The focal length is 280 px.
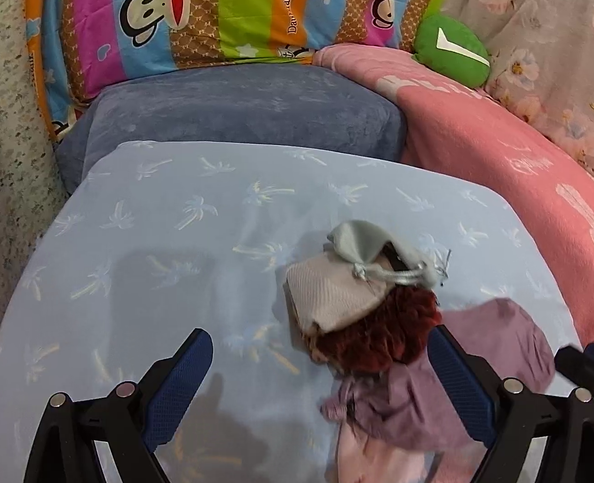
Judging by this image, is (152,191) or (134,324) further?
(152,191)

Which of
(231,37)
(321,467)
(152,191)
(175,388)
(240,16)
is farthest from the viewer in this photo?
(231,37)

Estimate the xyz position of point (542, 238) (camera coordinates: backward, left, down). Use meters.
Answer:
(-0.360, -0.434, -0.009)

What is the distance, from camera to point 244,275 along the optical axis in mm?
233

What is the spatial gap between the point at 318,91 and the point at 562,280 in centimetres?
66.8

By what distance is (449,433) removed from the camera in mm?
117

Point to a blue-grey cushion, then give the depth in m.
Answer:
[241,106], 0.483 m

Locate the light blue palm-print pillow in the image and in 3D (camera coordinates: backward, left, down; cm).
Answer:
(154, 235), at (-25.3, 14.1, -0.7)

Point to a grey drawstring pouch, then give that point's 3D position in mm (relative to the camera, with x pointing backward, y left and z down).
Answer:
[374, 239], at (-185, -52, -1)

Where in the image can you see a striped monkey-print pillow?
(205, 6)

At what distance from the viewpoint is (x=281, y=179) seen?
1.072ft

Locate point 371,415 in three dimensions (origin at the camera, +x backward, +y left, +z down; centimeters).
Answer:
(-14.0, -4.3, 10.4)

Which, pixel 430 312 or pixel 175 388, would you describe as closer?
pixel 175 388

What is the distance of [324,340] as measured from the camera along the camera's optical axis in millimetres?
179

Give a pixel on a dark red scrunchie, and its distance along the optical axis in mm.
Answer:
[383, 335], 164 mm

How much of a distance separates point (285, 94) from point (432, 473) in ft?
2.214

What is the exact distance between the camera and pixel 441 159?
0.550 meters

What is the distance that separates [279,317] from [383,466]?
0.443ft

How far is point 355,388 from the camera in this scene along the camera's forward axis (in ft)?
0.529

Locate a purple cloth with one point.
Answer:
[506,354]

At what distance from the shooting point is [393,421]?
0.130 m

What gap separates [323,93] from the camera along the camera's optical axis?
2.005 ft

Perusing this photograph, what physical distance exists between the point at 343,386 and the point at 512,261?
0.281 metres
